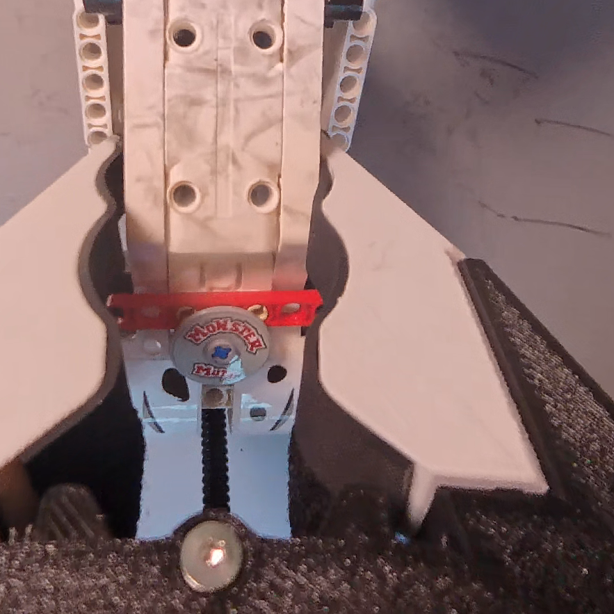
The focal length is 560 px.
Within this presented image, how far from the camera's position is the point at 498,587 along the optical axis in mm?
59

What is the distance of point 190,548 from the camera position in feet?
0.188

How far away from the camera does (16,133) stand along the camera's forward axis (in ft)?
0.558

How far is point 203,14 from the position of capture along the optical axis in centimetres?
9.9

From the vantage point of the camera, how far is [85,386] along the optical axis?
0.072 metres

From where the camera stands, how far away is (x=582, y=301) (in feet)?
0.813
